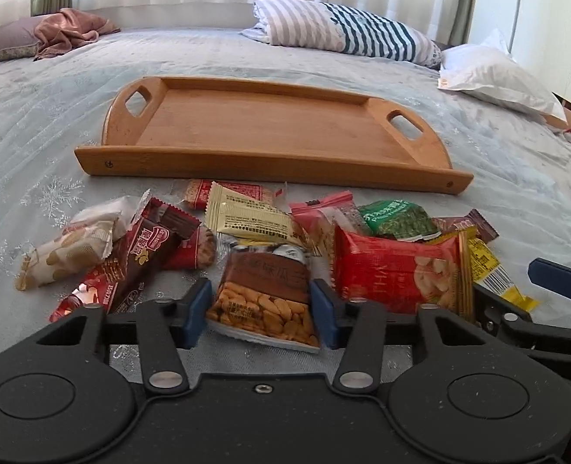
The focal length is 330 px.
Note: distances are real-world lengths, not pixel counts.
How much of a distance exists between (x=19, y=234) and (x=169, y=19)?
5.521 ft

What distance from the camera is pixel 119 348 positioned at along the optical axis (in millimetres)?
129

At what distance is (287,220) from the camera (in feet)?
0.69

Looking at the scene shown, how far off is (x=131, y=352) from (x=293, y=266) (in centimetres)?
8.7

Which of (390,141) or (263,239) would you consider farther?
(390,141)

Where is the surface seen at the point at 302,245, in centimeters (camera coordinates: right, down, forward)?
(1.0, 0.8, 18.9)

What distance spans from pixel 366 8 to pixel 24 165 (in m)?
1.85

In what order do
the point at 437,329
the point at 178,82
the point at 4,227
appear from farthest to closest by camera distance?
the point at 178,82
the point at 4,227
the point at 437,329

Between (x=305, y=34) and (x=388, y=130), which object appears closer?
(x=388, y=130)

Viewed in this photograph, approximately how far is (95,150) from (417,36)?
1.57 meters

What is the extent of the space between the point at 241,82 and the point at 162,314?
0.43 meters

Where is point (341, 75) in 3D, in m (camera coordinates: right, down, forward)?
(0.150, -0.401, 0.763)

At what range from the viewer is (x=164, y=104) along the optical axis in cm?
37.5

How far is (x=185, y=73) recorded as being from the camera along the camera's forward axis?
0.53 m

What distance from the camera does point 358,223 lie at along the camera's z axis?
200 mm

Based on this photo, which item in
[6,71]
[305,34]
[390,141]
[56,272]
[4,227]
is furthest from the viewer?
[305,34]

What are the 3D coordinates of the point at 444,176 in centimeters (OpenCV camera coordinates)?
(16.0, -5.3, 29.6)

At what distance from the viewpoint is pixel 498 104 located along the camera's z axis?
35.95 inches

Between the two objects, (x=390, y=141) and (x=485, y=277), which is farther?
(x=390, y=141)

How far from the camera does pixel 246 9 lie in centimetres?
140.2

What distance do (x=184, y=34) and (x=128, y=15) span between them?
55.6 cm

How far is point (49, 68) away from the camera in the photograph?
0.58m

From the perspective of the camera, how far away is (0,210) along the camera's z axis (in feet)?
0.59
